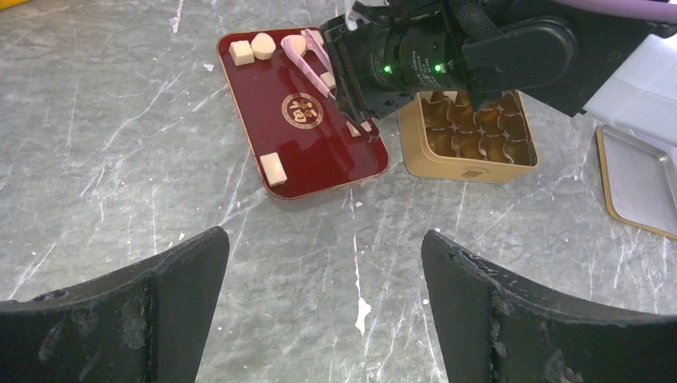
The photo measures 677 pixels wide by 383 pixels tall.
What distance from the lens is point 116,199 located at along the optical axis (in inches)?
13.87

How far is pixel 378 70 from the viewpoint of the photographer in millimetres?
292

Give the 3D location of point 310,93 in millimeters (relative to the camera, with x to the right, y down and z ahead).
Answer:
(-37, -136, 467)

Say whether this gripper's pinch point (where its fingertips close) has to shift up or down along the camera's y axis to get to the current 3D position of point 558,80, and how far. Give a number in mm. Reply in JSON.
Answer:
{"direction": "up", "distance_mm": 81}

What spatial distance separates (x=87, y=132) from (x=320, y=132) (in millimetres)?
261

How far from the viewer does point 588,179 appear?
579 mm

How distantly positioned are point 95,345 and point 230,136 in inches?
14.57

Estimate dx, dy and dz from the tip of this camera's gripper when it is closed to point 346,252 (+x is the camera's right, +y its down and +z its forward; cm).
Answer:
(1.7, 5.2, 25.6)

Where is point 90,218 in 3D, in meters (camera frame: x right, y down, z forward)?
(-0.245, 0.024, 0.339)

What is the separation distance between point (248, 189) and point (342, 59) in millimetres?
180

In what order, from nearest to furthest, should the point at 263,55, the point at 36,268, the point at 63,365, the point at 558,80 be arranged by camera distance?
1. the point at 63,365
2. the point at 558,80
3. the point at 36,268
4. the point at 263,55

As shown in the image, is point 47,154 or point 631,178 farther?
point 631,178

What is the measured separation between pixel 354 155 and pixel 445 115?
138 millimetres

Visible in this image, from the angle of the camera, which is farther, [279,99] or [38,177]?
[279,99]

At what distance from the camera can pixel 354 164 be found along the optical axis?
448mm

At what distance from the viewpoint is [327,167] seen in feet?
1.430

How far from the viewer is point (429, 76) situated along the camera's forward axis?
24.6 centimetres

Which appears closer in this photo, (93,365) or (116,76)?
(93,365)

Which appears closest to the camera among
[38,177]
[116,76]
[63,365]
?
[63,365]

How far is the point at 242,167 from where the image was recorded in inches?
15.94

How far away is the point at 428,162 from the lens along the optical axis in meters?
0.440

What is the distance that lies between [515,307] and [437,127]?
412 mm

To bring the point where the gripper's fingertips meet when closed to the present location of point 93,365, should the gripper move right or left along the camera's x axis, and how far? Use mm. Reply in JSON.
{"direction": "left", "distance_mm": 42}

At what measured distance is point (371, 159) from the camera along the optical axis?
458 mm

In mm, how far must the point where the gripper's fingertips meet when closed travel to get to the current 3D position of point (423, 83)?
165

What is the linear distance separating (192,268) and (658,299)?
69.8 cm

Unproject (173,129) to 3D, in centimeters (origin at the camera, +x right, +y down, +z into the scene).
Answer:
(-18.9, -7.4, 39.6)
